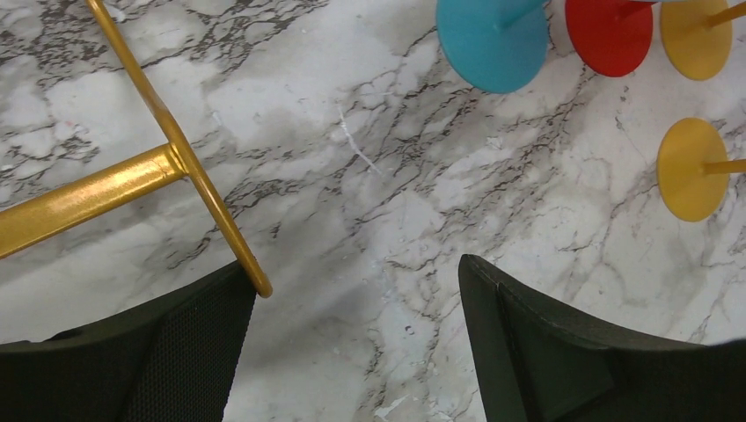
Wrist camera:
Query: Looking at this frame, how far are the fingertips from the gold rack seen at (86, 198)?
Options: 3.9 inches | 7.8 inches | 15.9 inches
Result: 3.9 inches
